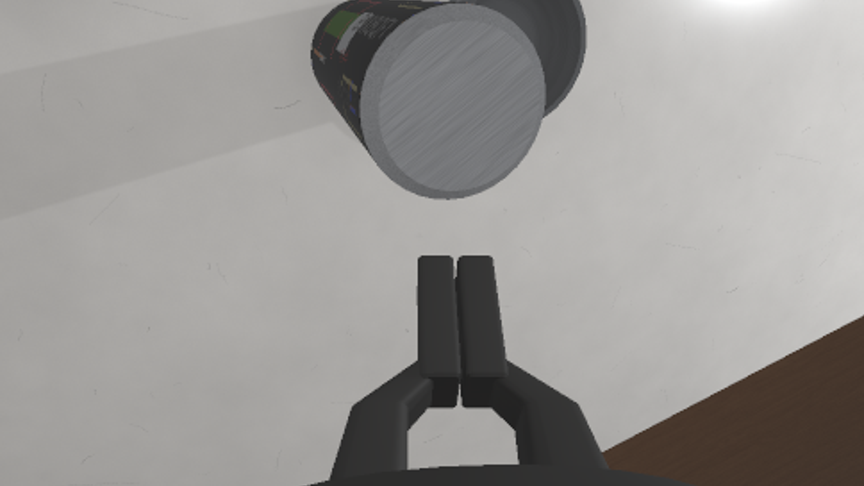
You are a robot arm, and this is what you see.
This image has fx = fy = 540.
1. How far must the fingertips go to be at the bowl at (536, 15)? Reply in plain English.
The gap is 19.5 cm.
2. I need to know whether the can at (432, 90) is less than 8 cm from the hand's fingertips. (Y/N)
Y
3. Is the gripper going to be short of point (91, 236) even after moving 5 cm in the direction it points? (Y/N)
Y
